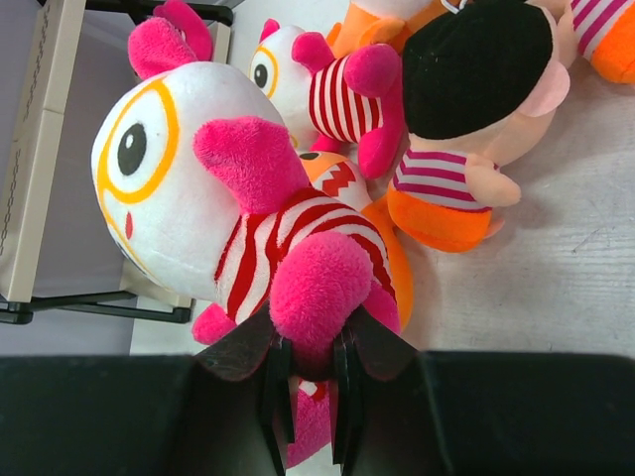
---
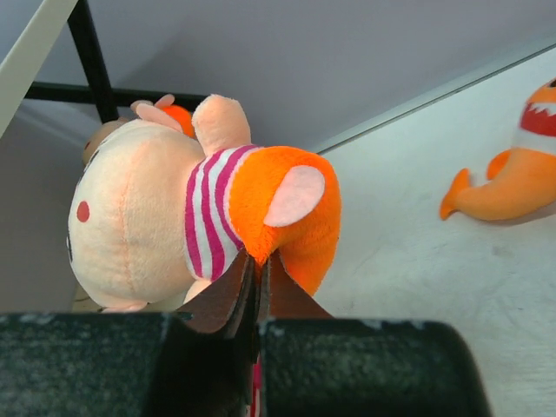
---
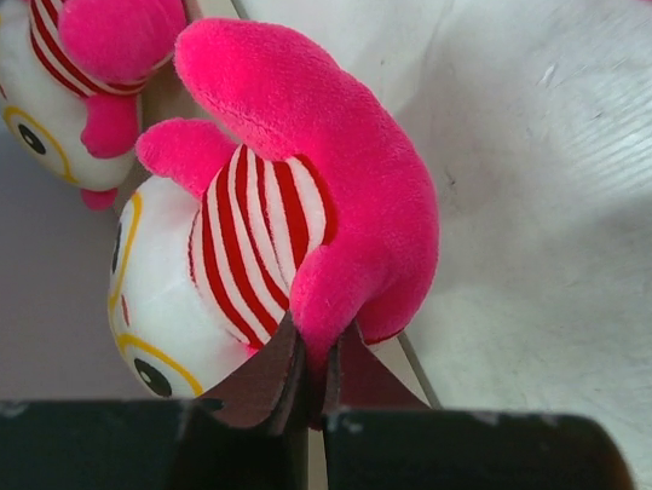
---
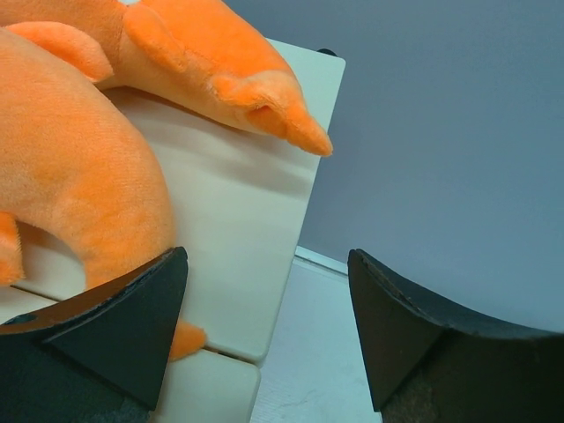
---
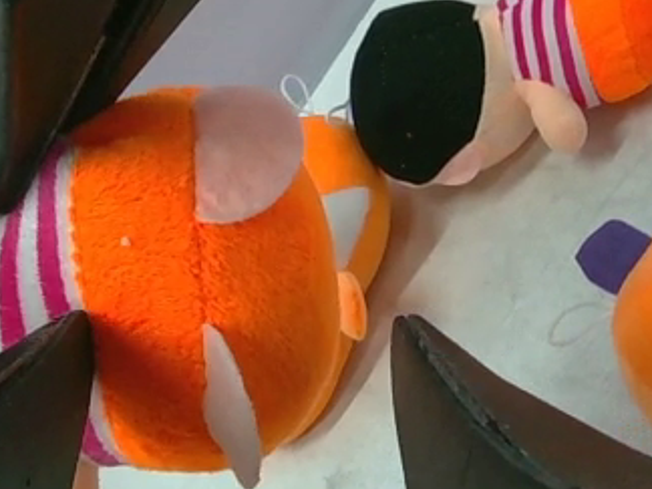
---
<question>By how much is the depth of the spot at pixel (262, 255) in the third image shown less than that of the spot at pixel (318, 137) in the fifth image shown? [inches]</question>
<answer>12.4 inches</answer>
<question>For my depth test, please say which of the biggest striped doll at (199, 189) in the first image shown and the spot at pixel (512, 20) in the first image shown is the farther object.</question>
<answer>The spot at pixel (512, 20) in the first image shown</answer>
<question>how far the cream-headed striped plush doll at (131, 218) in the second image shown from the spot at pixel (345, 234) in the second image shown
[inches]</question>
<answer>16.2 inches</answer>
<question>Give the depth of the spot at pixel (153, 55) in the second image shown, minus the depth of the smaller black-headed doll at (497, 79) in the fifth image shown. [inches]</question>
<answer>3.1 inches</answer>
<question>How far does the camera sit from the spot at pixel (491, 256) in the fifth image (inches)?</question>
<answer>17.9 inches</answer>
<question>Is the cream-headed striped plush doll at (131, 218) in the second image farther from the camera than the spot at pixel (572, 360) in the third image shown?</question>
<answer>No</answer>
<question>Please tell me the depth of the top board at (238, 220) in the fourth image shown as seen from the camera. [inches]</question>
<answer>6.9 inches</answer>
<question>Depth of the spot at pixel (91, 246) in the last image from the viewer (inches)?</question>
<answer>5.4 inches</answer>
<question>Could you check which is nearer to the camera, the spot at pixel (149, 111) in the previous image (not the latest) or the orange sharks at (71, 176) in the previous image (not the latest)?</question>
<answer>The orange sharks at (71, 176) in the previous image (not the latest)</answer>
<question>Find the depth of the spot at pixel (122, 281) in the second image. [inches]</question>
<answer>6.5 inches</answer>
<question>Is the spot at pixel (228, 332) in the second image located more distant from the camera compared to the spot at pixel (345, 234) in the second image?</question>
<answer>No</answer>
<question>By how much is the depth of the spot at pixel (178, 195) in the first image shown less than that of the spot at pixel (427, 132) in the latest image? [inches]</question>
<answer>11.1 inches</answer>
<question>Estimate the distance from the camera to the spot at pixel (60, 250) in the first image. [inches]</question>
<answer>26.7 inches</answer>
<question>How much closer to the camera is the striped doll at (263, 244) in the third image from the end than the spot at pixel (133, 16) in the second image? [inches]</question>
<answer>12.0 inches</answer>
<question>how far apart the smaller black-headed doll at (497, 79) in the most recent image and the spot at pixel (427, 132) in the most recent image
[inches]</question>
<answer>1.8 inches</answer>
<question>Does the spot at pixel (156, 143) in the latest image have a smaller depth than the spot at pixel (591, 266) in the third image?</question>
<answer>Yes</answer>
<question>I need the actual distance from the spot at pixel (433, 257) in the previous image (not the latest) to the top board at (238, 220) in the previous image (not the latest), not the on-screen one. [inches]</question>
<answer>19.2 inches</answer>
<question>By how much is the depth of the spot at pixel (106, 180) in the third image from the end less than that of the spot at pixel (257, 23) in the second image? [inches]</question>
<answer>5.3 inches</answer>
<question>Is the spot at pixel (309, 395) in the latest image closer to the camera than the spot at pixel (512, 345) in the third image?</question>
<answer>Yes</answer>
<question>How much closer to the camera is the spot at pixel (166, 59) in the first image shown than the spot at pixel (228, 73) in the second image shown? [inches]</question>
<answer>14.2 inches</answer>
